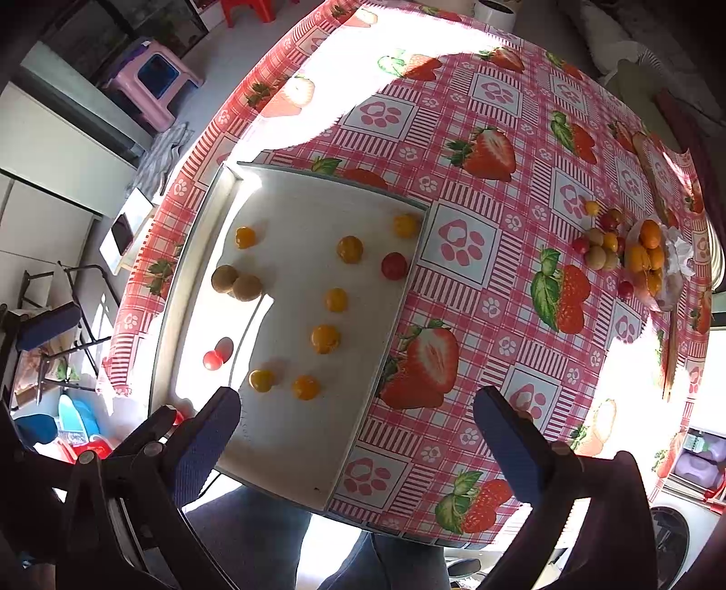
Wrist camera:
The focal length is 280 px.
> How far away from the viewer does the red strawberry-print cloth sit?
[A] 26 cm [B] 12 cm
A
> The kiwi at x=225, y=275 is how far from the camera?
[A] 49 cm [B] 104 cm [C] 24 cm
C
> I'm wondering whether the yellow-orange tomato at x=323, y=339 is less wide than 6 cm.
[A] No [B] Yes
B
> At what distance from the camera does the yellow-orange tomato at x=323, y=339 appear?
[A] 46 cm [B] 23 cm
B
